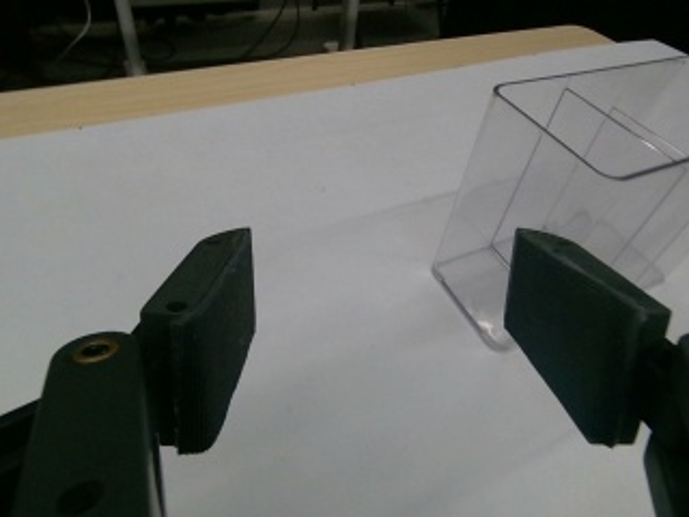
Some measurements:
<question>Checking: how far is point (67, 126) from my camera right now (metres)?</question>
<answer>0.332 m</answer>
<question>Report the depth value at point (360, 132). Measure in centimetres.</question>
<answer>32.7 cm</answer>
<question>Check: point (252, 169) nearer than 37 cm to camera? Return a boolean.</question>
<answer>true</answer>
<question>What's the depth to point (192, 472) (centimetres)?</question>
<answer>16.8 cm</answer>
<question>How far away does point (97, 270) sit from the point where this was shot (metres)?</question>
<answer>0.225 m</answer>
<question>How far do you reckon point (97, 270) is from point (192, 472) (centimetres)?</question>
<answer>11.1 cm</answer>
